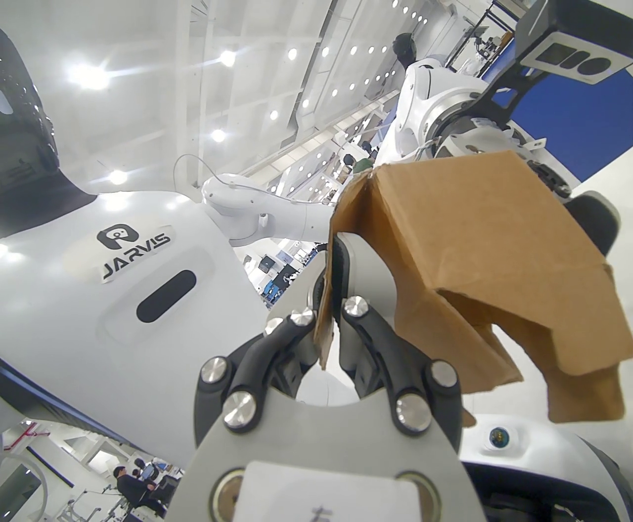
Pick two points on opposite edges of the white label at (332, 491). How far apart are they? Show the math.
Physical span ≈ 3.6 cm
Edge pixels: (240, 491), (417, 491)
Span in pixels = 417 − 240 = 177 px
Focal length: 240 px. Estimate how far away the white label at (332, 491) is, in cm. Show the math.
Distance from the camera = focal length × physical span ÷ span in pixels = 240 × 3.6 ÷ 177 = 4.9 cm
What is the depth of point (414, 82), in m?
0.269
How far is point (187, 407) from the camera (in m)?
0.253
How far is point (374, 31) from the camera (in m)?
5.205
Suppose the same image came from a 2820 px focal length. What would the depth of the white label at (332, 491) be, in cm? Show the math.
Distance from the camera = focal length × physical span ÷ span in pixels = 2820 × 3.6 ÷ 177 = 57.4 cm
